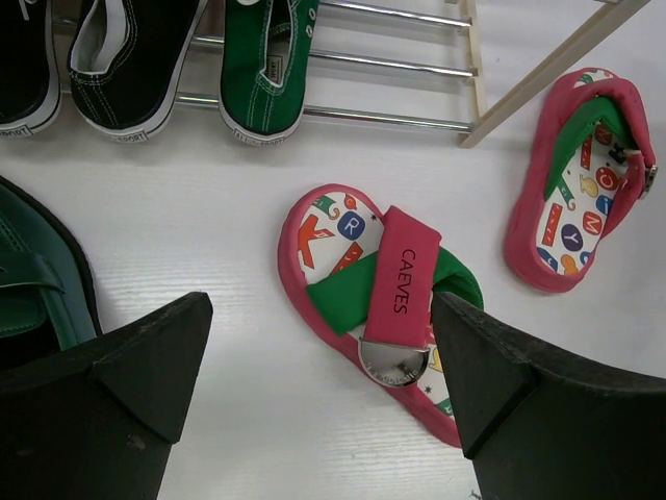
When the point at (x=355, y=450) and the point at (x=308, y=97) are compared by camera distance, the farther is the point at (x=308, y=97).
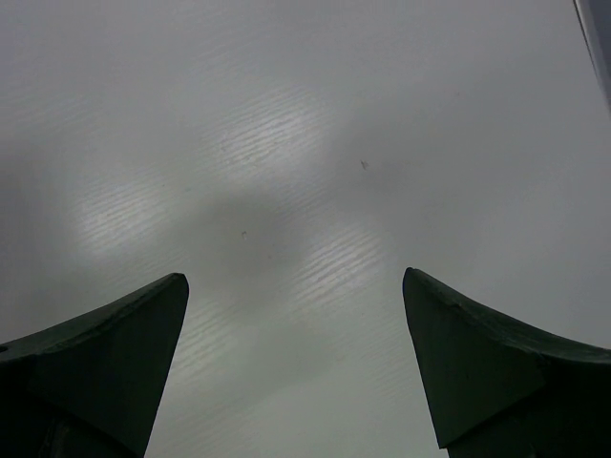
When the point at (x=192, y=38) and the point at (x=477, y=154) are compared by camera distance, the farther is the point at (x=477, y=154).
